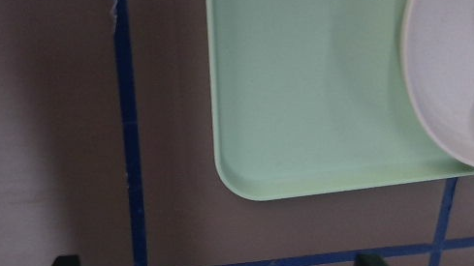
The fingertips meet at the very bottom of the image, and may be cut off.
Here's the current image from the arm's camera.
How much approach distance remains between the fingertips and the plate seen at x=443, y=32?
Close to 157 millimeters.
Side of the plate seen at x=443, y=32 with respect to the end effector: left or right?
For the plate seen at x=443, y=32, it's right.
